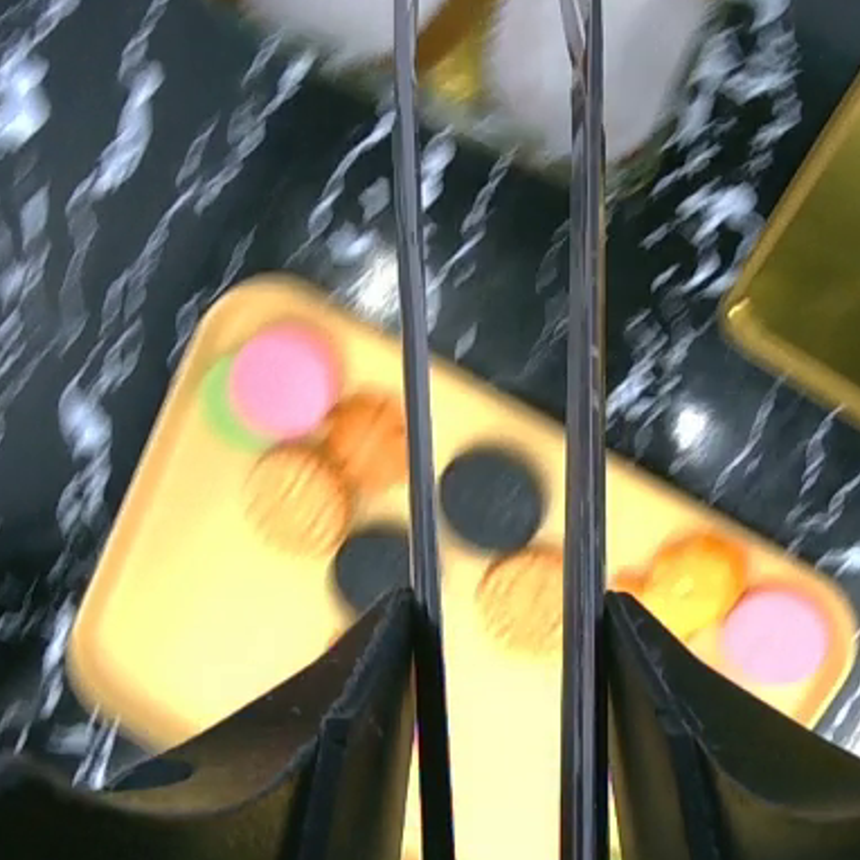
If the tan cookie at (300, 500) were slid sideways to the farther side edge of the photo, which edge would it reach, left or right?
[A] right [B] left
[A]
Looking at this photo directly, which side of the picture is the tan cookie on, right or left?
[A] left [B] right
[A]
